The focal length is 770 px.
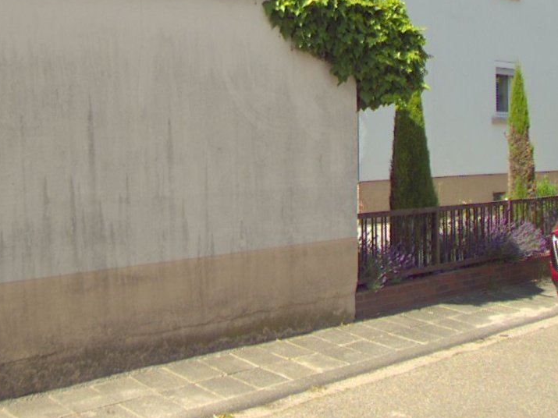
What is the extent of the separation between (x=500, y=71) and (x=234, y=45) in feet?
41.8

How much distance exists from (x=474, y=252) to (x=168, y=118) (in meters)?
4.46

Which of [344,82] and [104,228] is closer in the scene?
[104,228]

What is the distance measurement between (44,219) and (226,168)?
160 cm

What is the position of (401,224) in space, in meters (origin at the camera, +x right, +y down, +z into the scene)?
(1.16, 0.14, 7.96)

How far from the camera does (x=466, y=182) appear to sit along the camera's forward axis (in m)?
16.5

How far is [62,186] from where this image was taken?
4.74m

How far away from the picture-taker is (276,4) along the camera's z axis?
19.6 ft

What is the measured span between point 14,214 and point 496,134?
14233 millimetres

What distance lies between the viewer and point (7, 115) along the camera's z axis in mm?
4395

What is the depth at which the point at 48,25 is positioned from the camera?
4573 millimetres

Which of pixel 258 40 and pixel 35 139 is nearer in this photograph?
pixel 35 139

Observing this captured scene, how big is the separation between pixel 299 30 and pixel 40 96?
94.6 inches

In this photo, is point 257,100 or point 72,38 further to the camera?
point 257,100

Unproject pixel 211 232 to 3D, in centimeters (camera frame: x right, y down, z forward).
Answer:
(-50, 17, 567)

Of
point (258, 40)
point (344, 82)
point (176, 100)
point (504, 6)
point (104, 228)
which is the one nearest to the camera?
point (104, 228)

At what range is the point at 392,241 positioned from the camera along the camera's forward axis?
24.5 ft

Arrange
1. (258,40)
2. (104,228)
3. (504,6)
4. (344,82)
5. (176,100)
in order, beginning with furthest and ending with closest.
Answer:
(504,6)
(344,82)
(258,40)
(176,100)
(104,228)

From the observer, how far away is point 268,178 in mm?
6097

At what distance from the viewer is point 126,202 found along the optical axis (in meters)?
5.10

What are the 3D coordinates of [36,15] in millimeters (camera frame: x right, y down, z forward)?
(-1477, -1137, 4503)

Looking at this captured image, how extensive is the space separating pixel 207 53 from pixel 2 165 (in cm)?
184

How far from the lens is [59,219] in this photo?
4.71 meters
